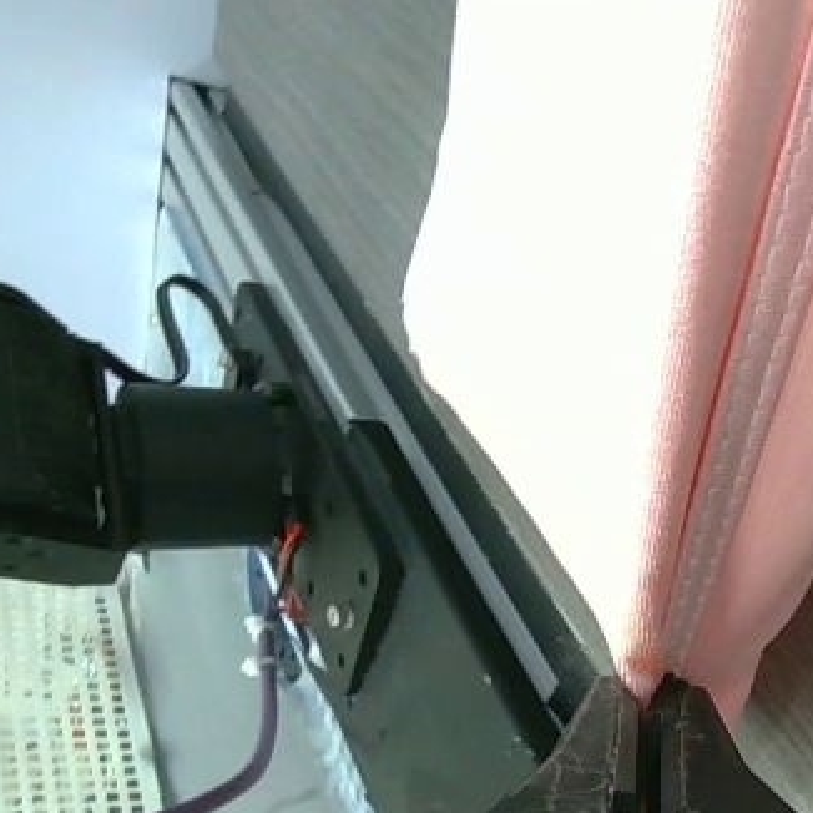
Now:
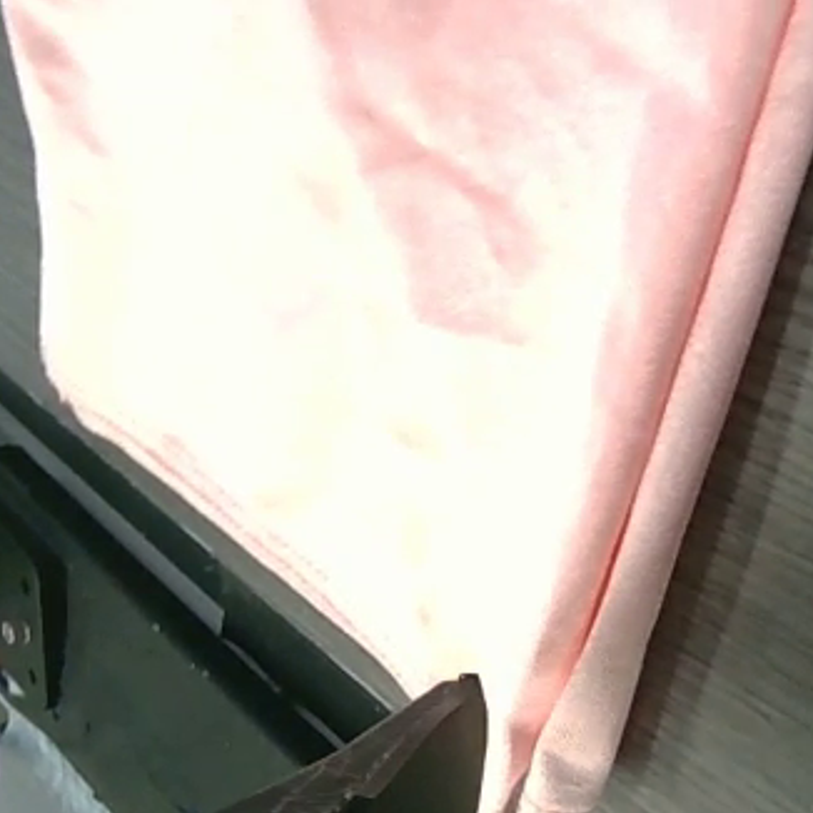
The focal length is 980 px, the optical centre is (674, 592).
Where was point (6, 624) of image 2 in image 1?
[333, 606]
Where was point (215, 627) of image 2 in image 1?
[544, 693]
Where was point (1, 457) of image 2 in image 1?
[368, 433]
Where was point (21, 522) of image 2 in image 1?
[373, 509]
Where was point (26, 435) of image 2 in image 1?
[399, 421]
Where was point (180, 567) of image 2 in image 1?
[525, 619]
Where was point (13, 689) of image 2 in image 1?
[314, 656]
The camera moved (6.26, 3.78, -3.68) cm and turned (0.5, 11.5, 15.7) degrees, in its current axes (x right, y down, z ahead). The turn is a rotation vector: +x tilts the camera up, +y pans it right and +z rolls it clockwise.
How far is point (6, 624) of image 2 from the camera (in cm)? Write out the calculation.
Same point in image 1: (333, 606)
Lens distortion: too large to triangulate
Estimated depth ≈ 36.8 cm
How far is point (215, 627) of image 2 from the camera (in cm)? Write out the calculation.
Same point in image 1: (544, 693)
Lens distortion: small
Without the rotation = (544, 693) rotated by (-0.5, -11.5, -15.7) degrees = (374, 767)
Disparity in x = 374 − 215 = 159 px
Pixels from centre = 374 − 674 = -300 px
Depth = (focal length × move right − pixels from centre × move ahead) / disparity = (980 × 6.26 − (-300) × (-3.68)) / 159 = (6134.8 − 1104) / 159 = 5030.8 / 159 = 31.6 cm
